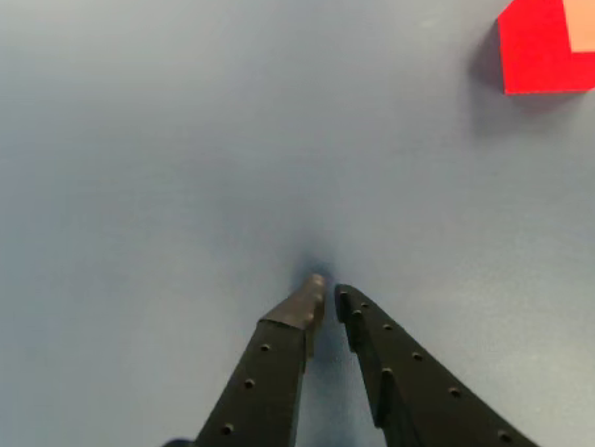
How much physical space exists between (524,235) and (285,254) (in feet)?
0.306

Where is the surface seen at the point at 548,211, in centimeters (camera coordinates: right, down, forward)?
(9.7, -0.5, 13.1)

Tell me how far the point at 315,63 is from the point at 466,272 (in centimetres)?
10.5

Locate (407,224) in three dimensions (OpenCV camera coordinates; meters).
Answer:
(0.044, 0.000, 0.134)

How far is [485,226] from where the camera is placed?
0.434 feet

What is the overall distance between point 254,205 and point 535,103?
12.1 cm

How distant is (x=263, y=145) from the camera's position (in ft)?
0.449

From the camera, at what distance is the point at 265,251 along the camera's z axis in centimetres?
13.7

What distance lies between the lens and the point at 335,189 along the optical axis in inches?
5.32

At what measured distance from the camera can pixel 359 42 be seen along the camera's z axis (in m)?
0.135

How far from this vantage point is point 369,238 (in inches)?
5.29

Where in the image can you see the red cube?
[583,21]

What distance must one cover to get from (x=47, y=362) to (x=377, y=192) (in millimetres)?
160

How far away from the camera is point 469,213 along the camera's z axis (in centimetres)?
13.3

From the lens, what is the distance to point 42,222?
0.141 meters
